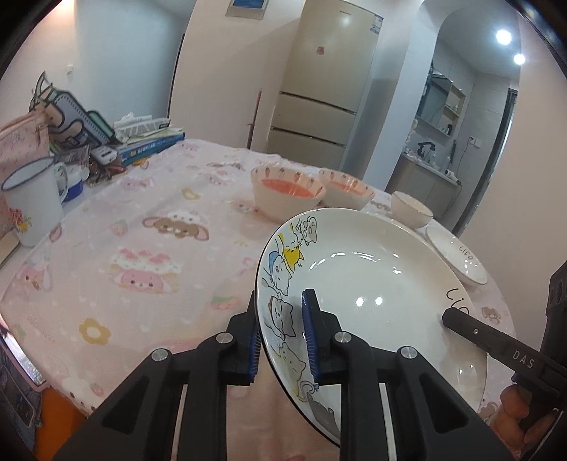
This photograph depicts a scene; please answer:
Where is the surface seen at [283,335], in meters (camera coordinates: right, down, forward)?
(0.000, 0.050, 0.106)

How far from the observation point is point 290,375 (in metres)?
0.084

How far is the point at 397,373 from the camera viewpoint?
0.062 m

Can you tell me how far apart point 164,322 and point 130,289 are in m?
0.054

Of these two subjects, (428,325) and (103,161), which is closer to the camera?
(428,325)

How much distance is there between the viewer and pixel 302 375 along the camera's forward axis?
0.092m

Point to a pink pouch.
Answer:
[21,142]

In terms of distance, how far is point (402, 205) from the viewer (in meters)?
0.428

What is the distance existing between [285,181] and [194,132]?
1.689 meters

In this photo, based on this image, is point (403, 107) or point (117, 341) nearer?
point (117, 341)

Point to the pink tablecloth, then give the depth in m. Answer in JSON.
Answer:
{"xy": [149, 255], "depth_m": 0.215}

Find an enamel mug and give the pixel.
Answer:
(30, 202)

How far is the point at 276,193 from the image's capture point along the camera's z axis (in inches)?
11.14

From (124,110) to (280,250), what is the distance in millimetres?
3425

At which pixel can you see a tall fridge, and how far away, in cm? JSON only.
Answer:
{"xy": [326, 89], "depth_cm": 110.4}

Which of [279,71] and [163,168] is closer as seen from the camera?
[163,168]

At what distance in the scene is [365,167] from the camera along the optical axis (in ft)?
5.042

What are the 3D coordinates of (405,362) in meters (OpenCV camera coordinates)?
(0.045, 0.045, 0.061)

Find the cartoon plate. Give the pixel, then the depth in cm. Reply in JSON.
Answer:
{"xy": [372, 301], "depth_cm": 16.1}

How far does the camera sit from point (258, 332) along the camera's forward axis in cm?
9.0

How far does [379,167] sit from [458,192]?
1.012 m

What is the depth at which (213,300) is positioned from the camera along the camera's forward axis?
0.197 meters
